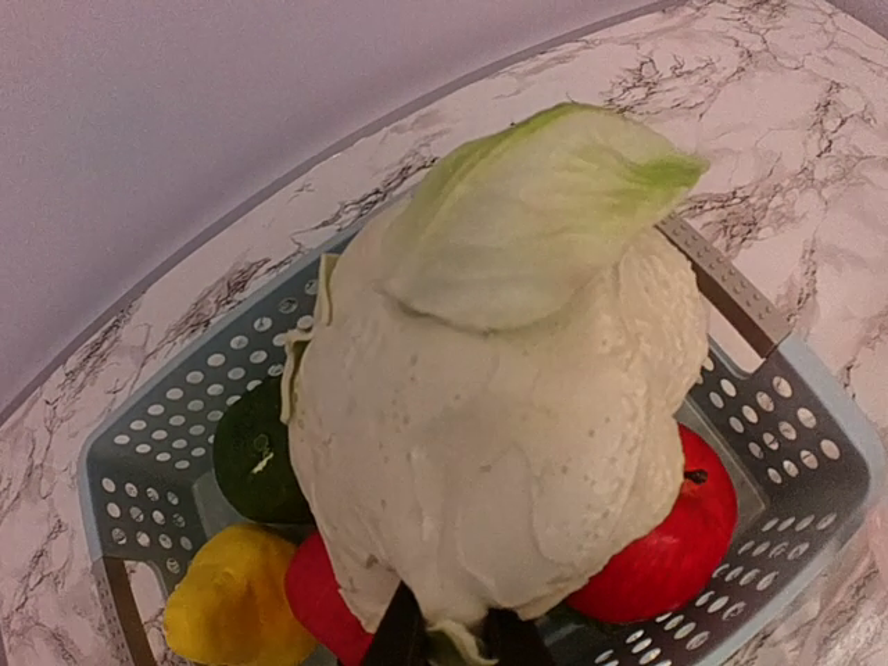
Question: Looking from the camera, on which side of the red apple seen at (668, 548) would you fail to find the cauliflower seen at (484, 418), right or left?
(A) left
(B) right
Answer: B

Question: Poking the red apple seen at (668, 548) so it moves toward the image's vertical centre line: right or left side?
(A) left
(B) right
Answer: B

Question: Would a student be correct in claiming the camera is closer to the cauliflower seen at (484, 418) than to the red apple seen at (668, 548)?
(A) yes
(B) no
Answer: A

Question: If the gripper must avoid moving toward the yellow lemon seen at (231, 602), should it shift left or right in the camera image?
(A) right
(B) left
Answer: A

